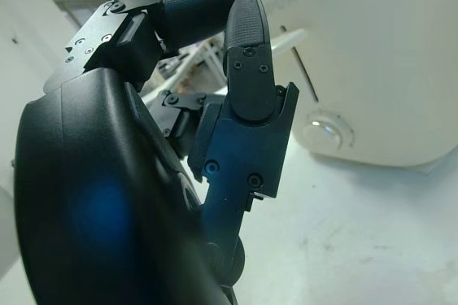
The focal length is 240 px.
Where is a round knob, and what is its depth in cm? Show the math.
Position in the image: (323, 137)
Edges: (304, 137), (341, 137)
Span in the image = 341 - 304 = 37 px
Physical span: about 3.2 cm
Depth = focal length * physical span / span in the image = 240 * 3.2 / 37 = 20.8 cm
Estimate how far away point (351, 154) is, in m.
0.201
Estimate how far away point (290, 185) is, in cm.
24.6
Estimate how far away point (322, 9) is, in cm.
14.4
